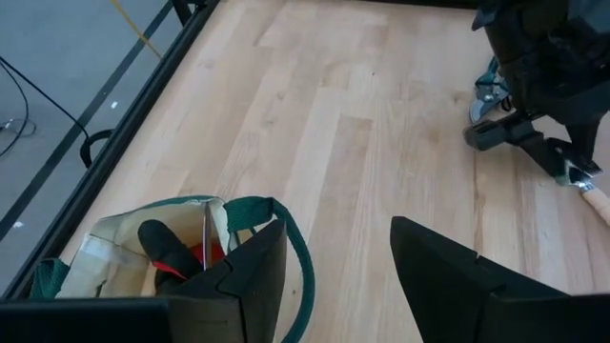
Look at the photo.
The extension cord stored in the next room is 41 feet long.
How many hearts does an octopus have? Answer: An octopus has three hearts.
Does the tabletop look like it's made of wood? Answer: Yes, it does.
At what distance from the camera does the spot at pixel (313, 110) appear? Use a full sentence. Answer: Along the camera's viewing axis, the spot at pixel (313, 110) is 470 mm out.
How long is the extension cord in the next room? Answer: 41 feet
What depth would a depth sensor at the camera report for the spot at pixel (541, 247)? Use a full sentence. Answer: In camera coordinates, the spot at pixel (541, 247) has a depth of 345 mm.
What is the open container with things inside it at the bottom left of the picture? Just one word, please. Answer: Bag
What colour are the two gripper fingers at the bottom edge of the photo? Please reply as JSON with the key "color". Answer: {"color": "black"}
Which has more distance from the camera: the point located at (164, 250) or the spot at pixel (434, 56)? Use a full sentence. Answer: When the spot at pixel (434, 56) and the point located at (164, 250) are compared by camera distance, the farther is the spot at pixel (434, 56).
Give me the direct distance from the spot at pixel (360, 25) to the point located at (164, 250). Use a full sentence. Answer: The distance separating the spot at pixel (360, 25) and the point located at (164, 250) is roughly 504 mm.
